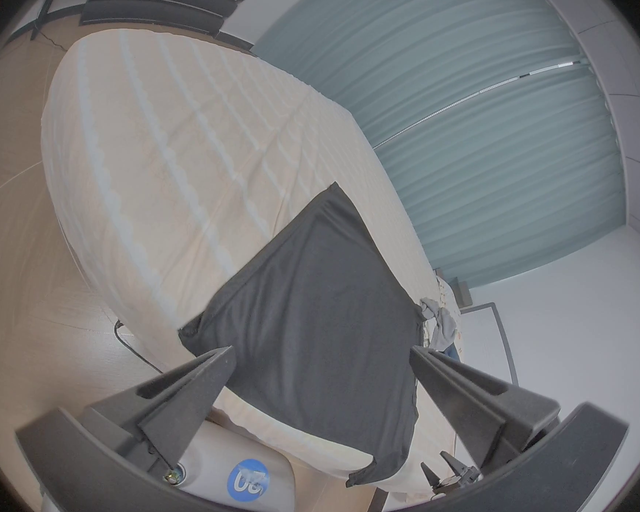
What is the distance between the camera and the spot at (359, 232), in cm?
~45.5 cm.
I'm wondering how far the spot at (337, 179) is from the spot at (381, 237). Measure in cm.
~24.5 cm.
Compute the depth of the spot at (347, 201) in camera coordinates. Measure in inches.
~17.6 in.
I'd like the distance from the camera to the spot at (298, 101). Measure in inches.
~19.7 in.
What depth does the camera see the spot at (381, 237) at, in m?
~0.614 m.
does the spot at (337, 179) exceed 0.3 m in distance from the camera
Yes.
